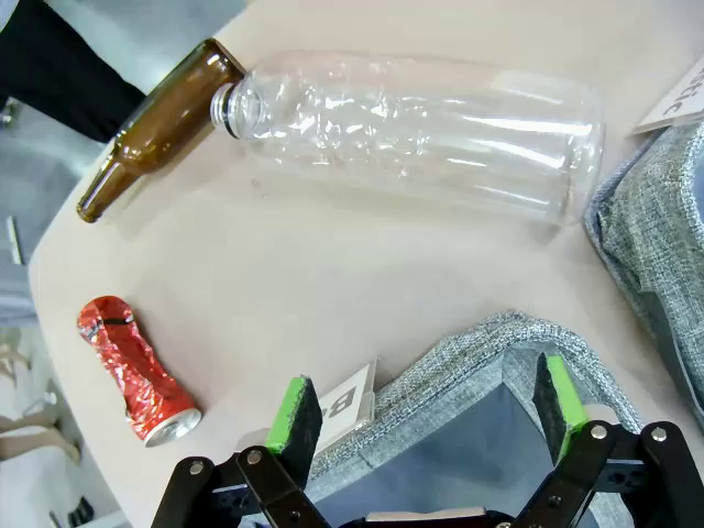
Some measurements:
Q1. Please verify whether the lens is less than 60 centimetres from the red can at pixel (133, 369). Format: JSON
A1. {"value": true}

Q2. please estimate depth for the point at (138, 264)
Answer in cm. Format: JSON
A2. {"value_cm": 31.4}

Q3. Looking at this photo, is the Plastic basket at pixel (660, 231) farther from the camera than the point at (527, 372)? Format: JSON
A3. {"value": false}

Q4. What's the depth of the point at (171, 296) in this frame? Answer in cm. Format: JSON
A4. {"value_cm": 30.0}

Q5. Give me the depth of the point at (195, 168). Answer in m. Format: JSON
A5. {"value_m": 0.305}

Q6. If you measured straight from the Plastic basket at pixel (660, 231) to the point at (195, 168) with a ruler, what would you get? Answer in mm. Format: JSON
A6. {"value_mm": 321}

